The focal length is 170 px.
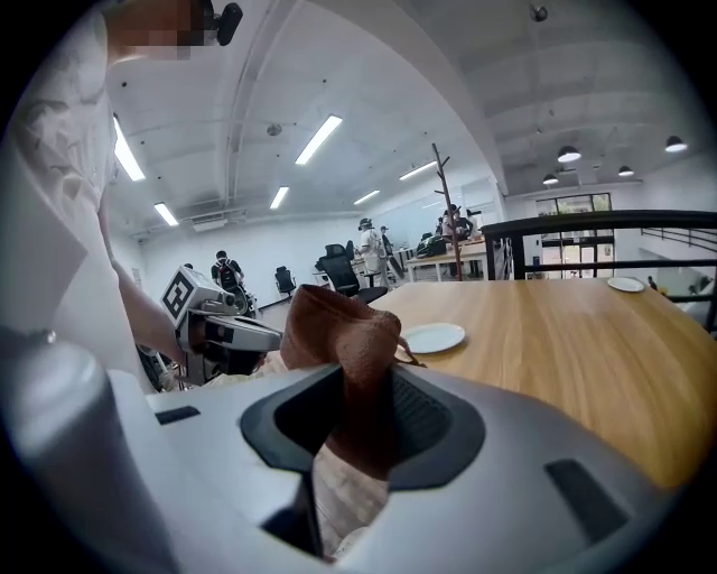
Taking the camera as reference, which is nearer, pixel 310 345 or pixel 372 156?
pixel 310 345

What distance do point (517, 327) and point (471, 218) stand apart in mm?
5086

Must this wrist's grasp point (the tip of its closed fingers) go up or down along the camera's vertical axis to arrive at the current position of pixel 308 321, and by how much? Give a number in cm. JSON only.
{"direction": "up", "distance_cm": 2.6}

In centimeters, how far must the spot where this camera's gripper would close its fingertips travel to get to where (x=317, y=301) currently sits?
4.8

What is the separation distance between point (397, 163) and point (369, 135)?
67.31 inches

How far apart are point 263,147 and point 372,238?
118.73 inches

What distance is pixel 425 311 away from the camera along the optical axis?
0.58 meters

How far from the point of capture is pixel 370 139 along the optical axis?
3.27 m

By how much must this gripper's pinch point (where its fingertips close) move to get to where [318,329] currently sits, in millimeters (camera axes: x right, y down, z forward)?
(-23, -21, 6)

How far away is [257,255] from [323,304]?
5.68 m

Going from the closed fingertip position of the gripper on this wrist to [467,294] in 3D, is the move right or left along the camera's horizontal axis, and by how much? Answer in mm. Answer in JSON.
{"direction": "right", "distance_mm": 427}

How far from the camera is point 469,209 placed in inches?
164.94

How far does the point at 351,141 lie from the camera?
324.8 centimetres

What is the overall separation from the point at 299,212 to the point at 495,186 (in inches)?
234.12

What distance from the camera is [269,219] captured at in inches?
189.69

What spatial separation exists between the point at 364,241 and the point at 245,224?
13.916ft

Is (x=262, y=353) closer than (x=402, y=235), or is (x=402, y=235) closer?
(x=262, y=353)

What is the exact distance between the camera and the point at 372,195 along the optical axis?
5933 millimetres

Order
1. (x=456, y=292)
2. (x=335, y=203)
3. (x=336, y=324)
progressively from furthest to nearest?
1. (x=335, y=203)
2. (x=456, y=292)
3. (x=336, y=324)

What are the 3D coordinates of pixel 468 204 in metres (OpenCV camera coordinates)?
(3.058, -2.267, 4.150)

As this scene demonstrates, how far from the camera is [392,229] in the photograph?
561.3 cm

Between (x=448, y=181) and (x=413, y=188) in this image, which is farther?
(x=413, y=188)

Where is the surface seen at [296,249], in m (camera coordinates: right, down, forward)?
(-2.200, -1.114, 5.311)

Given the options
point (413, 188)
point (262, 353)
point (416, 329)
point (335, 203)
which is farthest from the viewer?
point (335, 203)

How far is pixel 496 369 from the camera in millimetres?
240

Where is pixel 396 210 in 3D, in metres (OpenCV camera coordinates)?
(1.136, -2.497, 5.459)

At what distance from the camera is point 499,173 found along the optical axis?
103.76 inches
